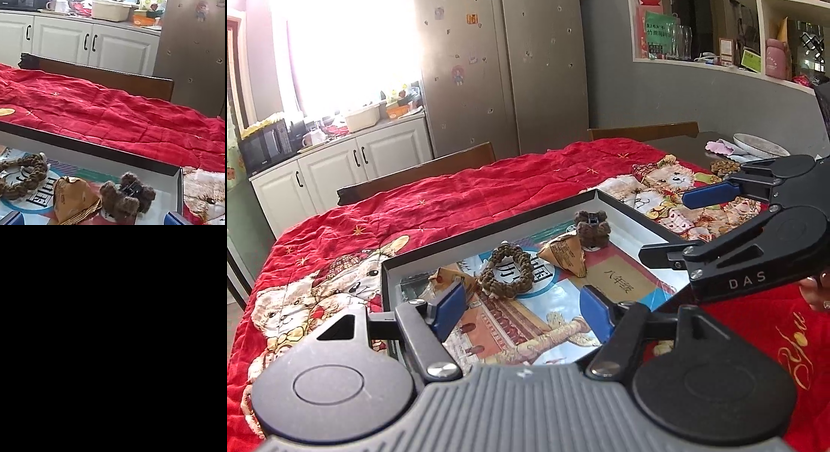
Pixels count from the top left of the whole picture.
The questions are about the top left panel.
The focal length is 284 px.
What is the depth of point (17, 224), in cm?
12.0
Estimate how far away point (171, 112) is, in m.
0.564
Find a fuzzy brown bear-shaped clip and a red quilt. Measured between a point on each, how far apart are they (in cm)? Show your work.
Fuzzy brown bear-shaped clip: pixel (126, 197), depth ≈ 27.7 cm
Red quilt: pixel (96, 106), depth ≈ 55.0 cm
Offset across the image ≈ 13.2 cm
Depth offset = 55.0 - 27.7 = 27.3 cm
Total distance = √(offset across the image² + depth offset²) = √(13.2² + 27.3²) = 30.3 cm
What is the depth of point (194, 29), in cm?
121.7
